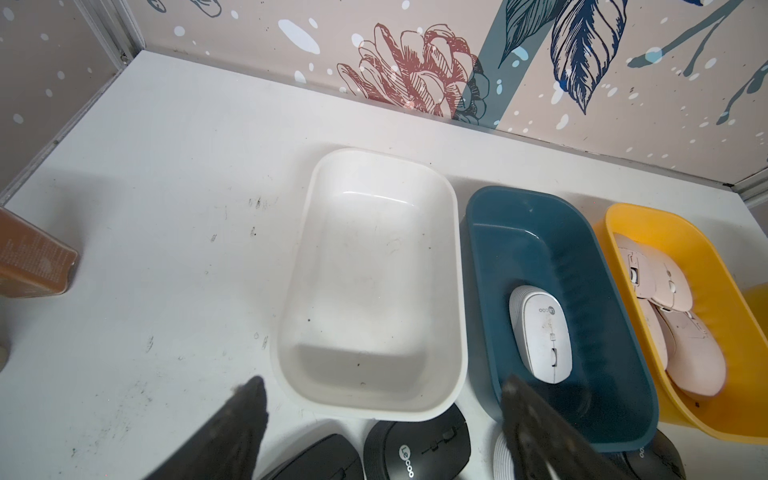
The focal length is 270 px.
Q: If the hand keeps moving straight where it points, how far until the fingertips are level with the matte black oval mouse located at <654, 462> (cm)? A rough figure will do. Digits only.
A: 7
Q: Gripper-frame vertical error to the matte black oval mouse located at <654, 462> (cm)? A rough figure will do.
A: 21 down
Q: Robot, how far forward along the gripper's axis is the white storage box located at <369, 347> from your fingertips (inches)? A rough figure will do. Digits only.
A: 5
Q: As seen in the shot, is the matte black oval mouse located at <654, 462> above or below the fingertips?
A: below
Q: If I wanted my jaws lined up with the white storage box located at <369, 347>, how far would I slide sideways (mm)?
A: 13 left
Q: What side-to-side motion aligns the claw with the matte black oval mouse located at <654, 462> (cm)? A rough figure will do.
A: 26 right
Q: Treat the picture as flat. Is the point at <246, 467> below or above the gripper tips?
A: below
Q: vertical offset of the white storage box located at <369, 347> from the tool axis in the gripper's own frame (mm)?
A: 134 down
